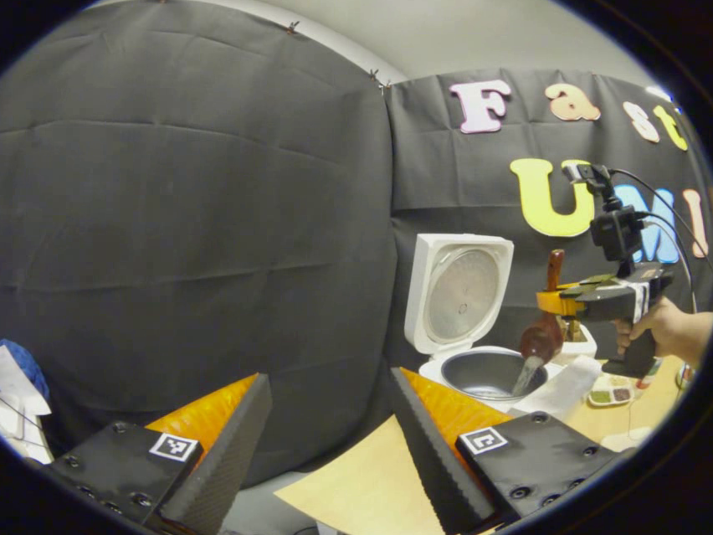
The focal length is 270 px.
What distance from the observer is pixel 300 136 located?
30.22 inches

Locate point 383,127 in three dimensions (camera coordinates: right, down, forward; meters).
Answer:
(0.160, -0.793, 1.176)

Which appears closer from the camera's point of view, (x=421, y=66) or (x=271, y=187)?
(x=271, y=187)

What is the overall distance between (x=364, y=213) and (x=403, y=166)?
36.2 cm

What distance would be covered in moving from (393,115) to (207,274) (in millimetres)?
1244

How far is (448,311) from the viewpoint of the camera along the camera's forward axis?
0.523 meters

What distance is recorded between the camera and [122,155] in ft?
1.158

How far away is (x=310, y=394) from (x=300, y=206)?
2.439 feet

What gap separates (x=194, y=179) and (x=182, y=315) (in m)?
0.367

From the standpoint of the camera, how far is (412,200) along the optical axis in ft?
3.664

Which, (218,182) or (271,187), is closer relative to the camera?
(218,182)

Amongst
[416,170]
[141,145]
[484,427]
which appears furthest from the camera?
[416,170]

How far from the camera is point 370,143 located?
108.1 centimetres

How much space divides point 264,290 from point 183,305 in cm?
23.8

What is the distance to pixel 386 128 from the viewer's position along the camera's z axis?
1.190m

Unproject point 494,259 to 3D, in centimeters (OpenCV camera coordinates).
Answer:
(29.5, -1.7, 51.4)

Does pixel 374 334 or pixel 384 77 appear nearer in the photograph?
pixel 374 334

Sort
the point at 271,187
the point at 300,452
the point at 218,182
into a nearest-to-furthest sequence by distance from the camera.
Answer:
the point at 218,182 < the point at 271,187 < the point at 300,452

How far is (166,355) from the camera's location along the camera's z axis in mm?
484

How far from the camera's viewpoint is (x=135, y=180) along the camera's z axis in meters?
0.392

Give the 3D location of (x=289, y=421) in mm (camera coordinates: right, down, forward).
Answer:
(-216, 624, 780)

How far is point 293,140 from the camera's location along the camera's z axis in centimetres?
74.7

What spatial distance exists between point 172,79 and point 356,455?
41.01 inches
